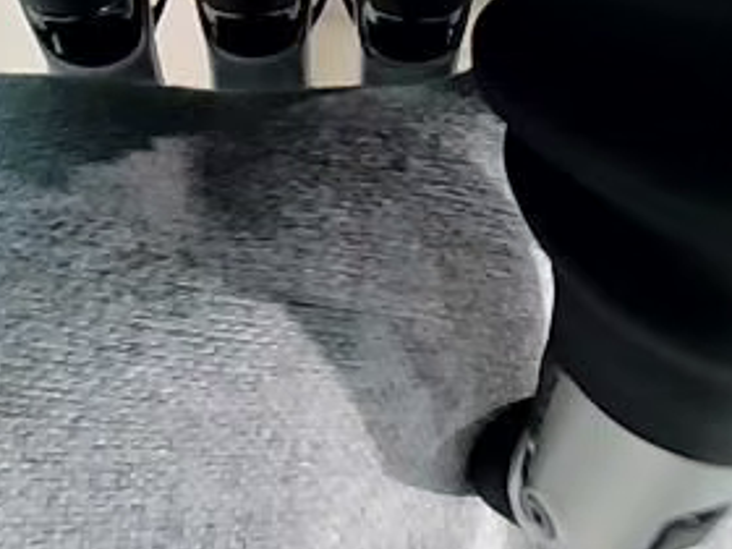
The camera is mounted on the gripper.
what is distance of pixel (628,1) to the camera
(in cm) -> 5.6
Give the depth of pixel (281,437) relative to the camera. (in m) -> 0.088
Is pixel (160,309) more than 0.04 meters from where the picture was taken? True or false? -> true
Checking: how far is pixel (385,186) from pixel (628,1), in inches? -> 1.7
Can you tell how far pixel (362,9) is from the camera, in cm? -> 11.8
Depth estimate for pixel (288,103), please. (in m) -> 0.095
